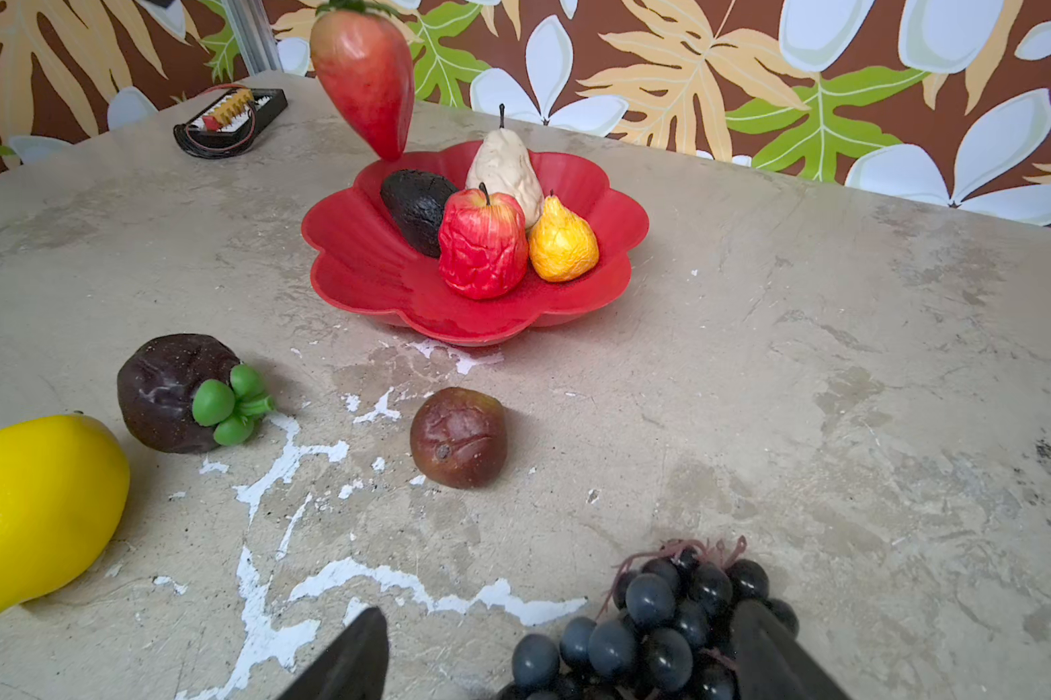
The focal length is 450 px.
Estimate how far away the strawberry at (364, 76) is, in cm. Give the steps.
Physical size ≈ 5.1 cm
Opposite edges: (331, 99), (408, 47)
Apparent size = √((408 − 331)² + (99 − 47)²) = 93 px
Depth = focal length × physical size ÷ apparent size = 450 × 5.1 ÷ 93 = 24.7 cm
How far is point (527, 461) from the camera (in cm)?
27.0
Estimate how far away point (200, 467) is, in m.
0.26
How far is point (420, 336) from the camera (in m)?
0.33
